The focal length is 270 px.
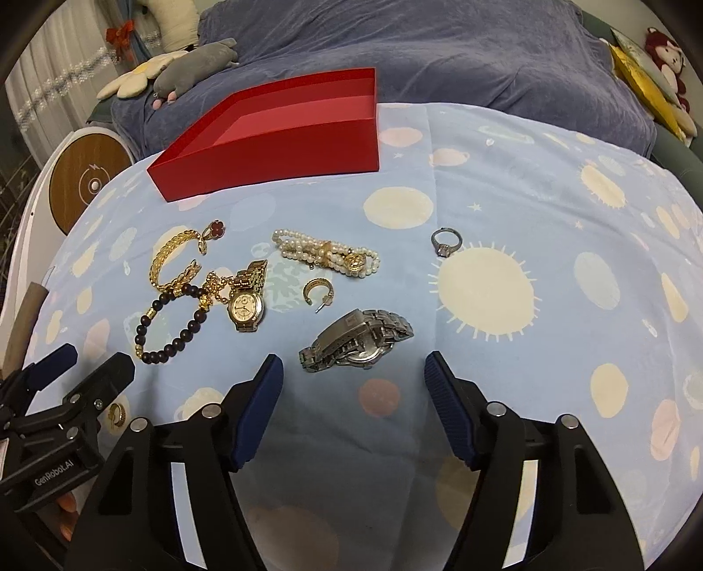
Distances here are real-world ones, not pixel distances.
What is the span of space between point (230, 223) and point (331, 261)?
0.348 ft

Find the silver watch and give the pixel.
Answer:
(356, 341)

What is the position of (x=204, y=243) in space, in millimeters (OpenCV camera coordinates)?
(-117, -33, 191)

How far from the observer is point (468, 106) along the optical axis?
0.279m

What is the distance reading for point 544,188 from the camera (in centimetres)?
18.1

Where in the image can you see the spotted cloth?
(527, 185)

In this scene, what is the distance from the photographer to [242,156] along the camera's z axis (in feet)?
0.668

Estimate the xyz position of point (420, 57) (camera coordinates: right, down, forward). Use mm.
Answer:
(198, -656, 554)

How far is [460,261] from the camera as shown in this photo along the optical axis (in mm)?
155

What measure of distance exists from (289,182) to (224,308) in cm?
12.6

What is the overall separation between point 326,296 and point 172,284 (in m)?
0.120

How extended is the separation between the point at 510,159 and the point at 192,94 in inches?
42.93

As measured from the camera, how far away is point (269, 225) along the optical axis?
0.193 metres

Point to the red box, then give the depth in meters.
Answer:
(281, 145), 0.195 meters

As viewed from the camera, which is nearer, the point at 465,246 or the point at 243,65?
the point at 465,246

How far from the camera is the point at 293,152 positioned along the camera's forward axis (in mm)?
201

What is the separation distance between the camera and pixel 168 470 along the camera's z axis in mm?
54

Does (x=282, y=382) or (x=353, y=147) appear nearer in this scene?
(x=282, y=382)

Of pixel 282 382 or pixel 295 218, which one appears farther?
pixel 295 218

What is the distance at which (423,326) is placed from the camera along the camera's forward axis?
0.446 ft
